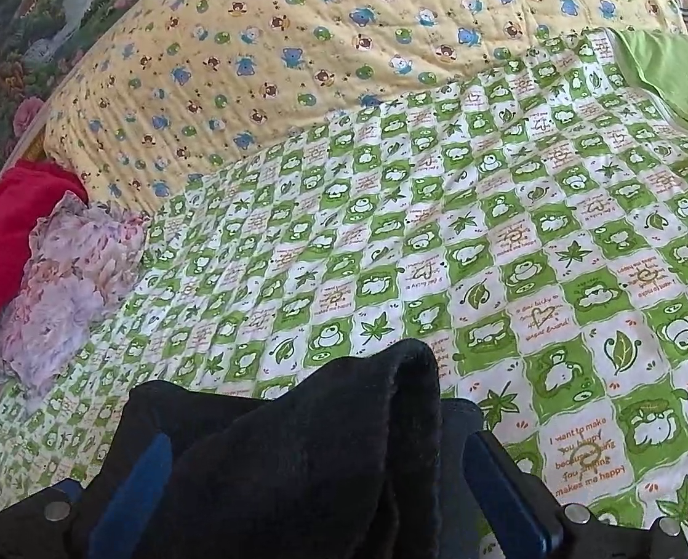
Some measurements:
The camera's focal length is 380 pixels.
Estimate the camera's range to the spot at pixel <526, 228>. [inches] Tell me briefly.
Around 11.4 inches.
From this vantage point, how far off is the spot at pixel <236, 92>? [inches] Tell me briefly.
The spot at pixel <236, 92> sits about 22.6 inches away.
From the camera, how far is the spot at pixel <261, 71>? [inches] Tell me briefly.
The camera is 21.5 inches from the spot at pixel <261, 71>.
